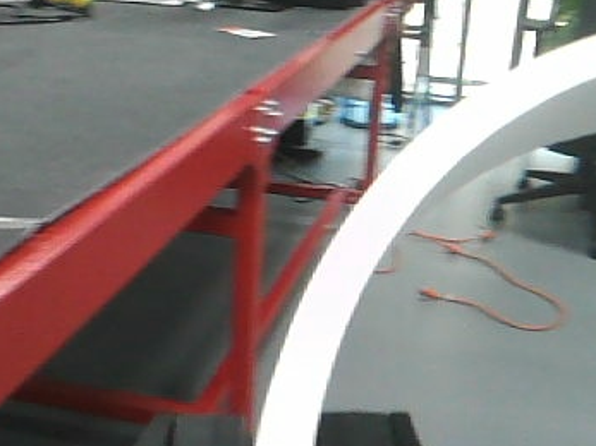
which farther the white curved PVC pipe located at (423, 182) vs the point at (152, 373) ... The point at (152, 373)
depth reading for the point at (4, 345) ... 2 feet
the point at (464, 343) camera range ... 7 feet
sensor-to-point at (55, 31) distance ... 6 feet
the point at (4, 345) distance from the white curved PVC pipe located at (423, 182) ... 2 feet
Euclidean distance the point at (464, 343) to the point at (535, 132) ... 7 feet
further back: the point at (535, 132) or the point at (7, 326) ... The point at (7, 326)
